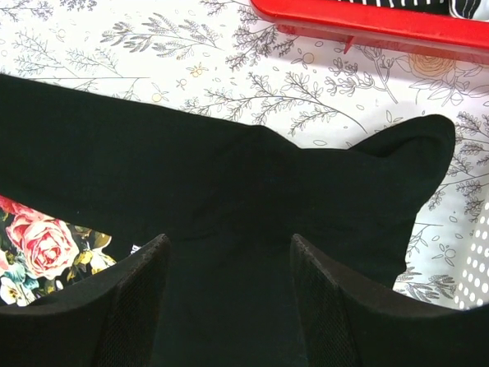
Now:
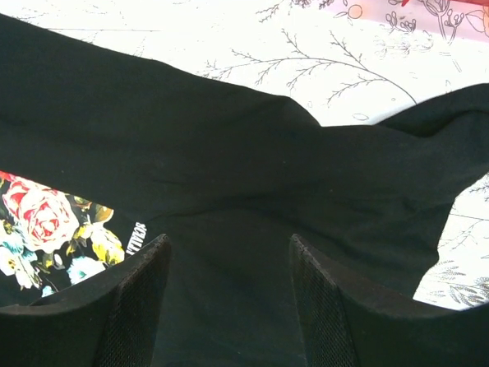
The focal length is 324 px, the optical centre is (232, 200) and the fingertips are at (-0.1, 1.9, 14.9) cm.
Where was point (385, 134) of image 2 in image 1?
[351, 156]
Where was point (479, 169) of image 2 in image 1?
[430, 184]
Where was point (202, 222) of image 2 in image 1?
[197, 245]
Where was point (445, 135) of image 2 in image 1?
[398, 156]
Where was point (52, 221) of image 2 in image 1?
[53, 249]
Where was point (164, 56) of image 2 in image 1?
[151, 98]
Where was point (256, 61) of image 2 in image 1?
[229, 100]
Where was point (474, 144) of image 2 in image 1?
[422, 163]
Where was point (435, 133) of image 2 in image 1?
[390, 154]
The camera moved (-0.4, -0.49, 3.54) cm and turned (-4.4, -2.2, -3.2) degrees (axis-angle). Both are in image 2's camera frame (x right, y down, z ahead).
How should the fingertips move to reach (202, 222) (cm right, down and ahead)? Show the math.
Same point in image 1: (197, 245)
Lens distortion: small
With the camera's turn undone = (197, 245) rotated by (4.4, 2.2, 3.2) degrees = (208, 218)
Parallax in x = 208 − 202 = 6 px, too small to triangulate
Depth ≈ 26.5 cm
Right of the camera = (x − centre x) × depth ÷ focal length = (202 − 232) × 26.5 ÷ 324 = -2.5 cm
Down from the camera = (y − centre y) × depth ÷ focal length = (222 − 200) × 26.5 ÷ 324 = 1.8 cm
From the fingertips = (right, down, depth) − fingertips = (-2.5, 1.8, 26.5) − (-0.1, 1.9, 14.9) = (-2.4, -0.1, 11.6) cm
Would the fingertips close on that exact spot? no
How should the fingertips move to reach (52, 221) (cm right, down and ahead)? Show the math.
Same point in image 1: (53, 249)
Lens distortion: small
With the camera's turn undone = (53, 249) rotated by (4.4, 2.2, 3.2) degrees = (68, 214)
Parallax in x = 68 − 52 = 16 px
Pixels from centre = 68 − 232 = -164 px
Depth = (focal length × move right − pixels from centre × move ahead) ÷ parallax = (324 × (-0.4) − (-164) × 3.54) ÷ 16 = (-129.6 − (-580.56)) ÷ 16 = 450.96 ÷ 16 = 28.2 cm
Right of the camera ≈ -15.8 cm
Down from the camera ≈ 1.9 cm
From the fingertips = (right, down, depth) − fingertips = (-15.8, 1.9, 28.2) − (-0.1, 1.9, 14.9) = (-15.7, 0.0, 13.3) cm
Would the fingertips close on that exact spot? no
